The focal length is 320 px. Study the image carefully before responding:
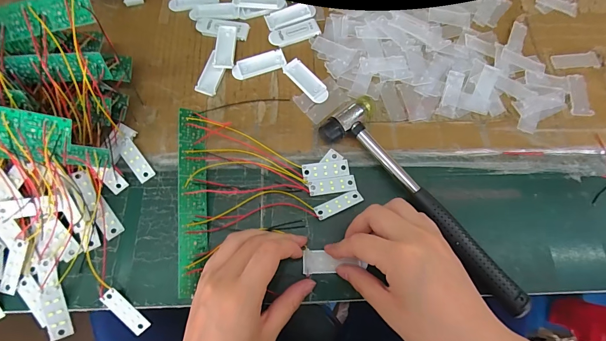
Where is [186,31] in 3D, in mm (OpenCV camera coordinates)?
(-130, -155, 359)

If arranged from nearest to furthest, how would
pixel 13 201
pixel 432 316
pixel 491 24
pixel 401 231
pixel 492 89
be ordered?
pixel 432 316, pixel 401 231, pixel 13 201, pixel 492 89, pixel 491 24

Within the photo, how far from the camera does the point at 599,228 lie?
30.4cm

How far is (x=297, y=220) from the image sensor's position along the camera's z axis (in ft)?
0.988

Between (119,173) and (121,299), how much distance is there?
4.47 inches

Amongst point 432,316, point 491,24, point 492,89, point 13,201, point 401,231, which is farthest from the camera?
point 491,24

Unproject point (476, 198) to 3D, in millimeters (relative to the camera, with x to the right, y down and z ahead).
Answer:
(169, 28, 312)

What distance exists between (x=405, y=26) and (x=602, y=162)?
0.245 meters

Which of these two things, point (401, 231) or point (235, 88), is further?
point (235, 88)

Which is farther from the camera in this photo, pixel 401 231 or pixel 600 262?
pixel 600 262

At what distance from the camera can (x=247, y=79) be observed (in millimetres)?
345

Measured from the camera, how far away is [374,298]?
240 millimetres

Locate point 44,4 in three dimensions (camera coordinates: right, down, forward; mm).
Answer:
(-202, -130, 251)

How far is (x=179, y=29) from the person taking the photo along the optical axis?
361 mm

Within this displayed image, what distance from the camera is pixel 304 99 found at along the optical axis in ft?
1.110

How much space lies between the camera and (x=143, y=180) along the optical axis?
31.2 centimetres

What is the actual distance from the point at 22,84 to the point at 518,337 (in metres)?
0.420

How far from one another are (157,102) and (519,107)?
37.8 cm

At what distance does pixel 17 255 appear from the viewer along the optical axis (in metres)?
0.285

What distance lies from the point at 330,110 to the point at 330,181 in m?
0.077

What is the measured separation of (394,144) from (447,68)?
102mm

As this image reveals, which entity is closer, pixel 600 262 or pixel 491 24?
pixel 600 262

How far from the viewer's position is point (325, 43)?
13.81 inches
